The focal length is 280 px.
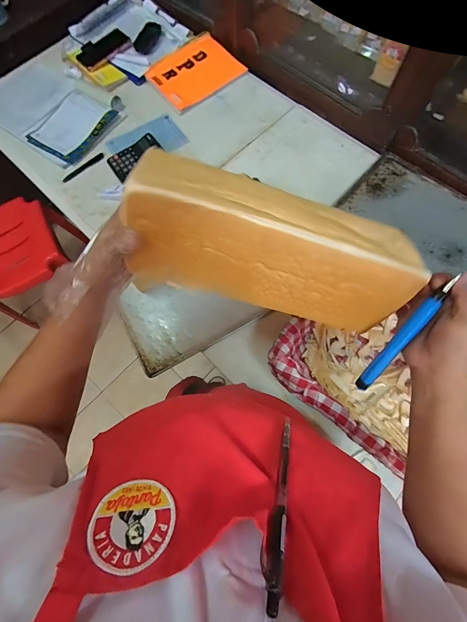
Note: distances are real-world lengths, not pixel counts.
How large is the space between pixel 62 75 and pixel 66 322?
3.017ft

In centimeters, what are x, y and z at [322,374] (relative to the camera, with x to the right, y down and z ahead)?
(17.2, 12.3, 54.1)

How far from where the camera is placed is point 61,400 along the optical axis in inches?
13.46

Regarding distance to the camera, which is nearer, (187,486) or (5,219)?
(187,486)

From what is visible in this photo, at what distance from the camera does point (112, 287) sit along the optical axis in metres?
0.337

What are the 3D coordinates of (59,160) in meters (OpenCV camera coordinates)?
(-0.459, -0.399, 0.736)

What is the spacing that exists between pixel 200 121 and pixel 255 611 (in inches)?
37.30

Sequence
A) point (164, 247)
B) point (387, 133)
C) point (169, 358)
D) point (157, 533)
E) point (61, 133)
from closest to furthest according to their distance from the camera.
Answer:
point (157, 533), point (164, 247), point (169, 358), point (387, 133), point (61, 133)

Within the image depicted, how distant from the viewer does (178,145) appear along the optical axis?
0.752 meters

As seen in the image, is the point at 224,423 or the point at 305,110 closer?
the point at 224,423

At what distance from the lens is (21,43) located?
3.317ft

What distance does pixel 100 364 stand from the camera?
4.124 feet

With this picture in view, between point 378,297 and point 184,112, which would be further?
point 184,112

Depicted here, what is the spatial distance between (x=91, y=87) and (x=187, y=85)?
0.273 metres

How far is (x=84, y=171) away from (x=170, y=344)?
0.514 metres

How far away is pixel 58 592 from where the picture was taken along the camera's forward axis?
13.7 cm

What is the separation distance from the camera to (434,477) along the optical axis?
0.295 meters

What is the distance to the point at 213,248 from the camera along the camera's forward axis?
292 millimetres

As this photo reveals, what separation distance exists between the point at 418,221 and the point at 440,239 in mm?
63

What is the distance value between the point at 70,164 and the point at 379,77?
30.93 inches

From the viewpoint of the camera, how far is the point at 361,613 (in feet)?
0.528

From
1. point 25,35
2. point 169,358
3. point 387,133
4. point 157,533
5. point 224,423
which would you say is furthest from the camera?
point 25,35

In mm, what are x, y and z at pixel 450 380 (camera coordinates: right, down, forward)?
(229, 74, 294)
